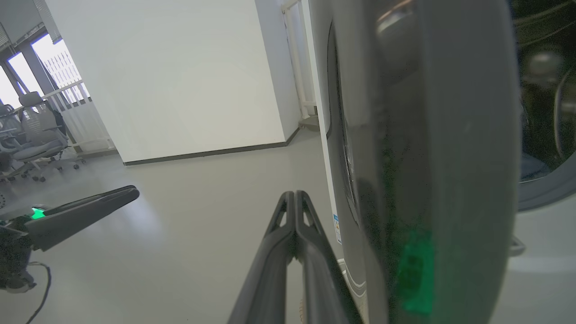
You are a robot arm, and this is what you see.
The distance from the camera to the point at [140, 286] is 64.4cm.
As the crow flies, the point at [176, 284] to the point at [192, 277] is 4.6cm.
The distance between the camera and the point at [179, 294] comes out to 60.0cm.
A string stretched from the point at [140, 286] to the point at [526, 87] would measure 109.5cm.
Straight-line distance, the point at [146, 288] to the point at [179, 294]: 11.9cm.
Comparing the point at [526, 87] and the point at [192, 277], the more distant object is the point at [192, 277].
